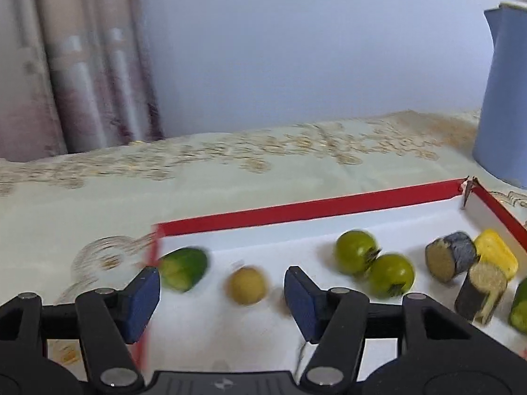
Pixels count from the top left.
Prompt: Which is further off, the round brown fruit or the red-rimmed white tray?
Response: red-rimmed white tray

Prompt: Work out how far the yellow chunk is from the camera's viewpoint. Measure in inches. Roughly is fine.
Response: 9

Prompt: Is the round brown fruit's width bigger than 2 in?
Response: No.

